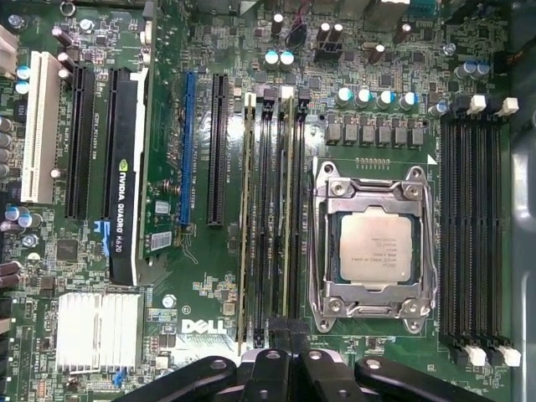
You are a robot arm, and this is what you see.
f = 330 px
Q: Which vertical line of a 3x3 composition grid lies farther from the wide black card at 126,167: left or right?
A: right
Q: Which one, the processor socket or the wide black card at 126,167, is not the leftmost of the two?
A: the processor socket
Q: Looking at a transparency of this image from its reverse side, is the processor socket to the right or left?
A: left
